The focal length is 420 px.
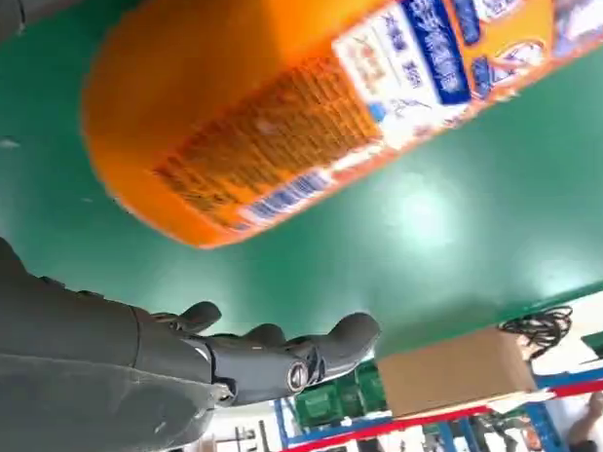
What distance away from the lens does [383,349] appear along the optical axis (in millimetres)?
774

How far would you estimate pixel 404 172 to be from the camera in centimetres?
26.8

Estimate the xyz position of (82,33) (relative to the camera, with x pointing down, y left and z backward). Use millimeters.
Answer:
(-68, 78, -143)

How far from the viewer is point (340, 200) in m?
0.28

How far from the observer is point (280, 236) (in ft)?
1.00

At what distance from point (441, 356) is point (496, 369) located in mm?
91

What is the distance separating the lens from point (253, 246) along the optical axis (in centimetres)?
31.3

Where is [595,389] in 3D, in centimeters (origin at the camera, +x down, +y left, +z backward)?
(77.1, -138.0, -206.9)

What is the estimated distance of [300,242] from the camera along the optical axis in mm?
322

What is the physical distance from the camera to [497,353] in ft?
2.43

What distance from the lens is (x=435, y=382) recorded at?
2.557 feet

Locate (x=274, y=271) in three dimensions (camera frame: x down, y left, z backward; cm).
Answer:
(3.9, 2.4, -36.5)

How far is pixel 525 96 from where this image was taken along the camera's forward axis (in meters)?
0.23
